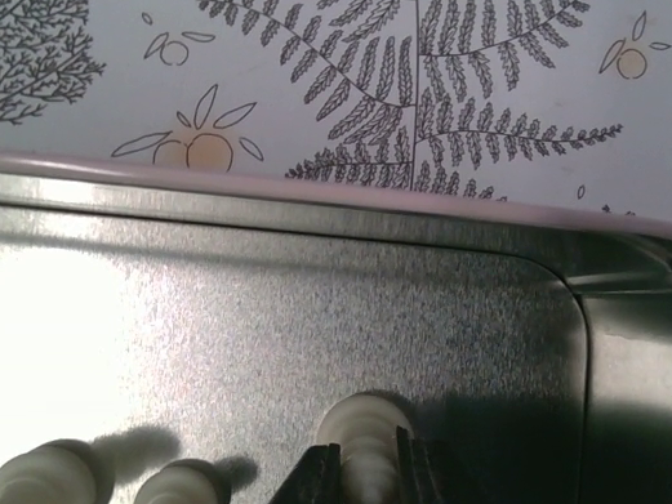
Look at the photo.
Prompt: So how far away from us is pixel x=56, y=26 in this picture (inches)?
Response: Estimated at 5.0 inches.

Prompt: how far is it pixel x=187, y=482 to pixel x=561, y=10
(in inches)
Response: Around 5.2 inches.

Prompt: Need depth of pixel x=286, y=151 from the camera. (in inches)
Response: Estimated at 4.9 inches.

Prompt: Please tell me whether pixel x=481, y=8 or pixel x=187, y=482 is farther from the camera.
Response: Looks like pixel x=481, y=8.

